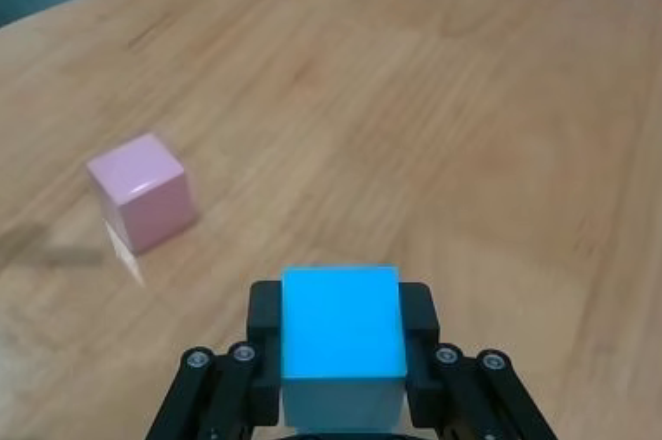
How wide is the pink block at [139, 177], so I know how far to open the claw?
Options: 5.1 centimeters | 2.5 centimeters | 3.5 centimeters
3.5 centimeters

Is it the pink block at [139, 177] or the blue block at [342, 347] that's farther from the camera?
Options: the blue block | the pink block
the pink block

